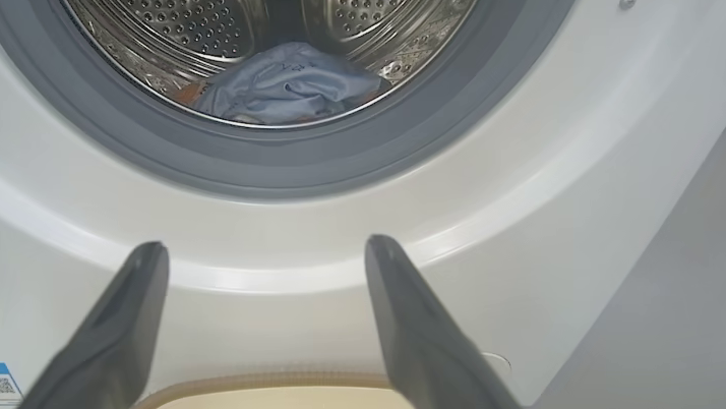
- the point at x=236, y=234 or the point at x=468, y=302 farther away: point at x=468, y=302
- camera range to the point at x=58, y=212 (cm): 30
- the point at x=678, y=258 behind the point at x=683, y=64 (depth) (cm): 54
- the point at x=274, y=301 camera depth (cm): 37
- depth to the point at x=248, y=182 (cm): 32
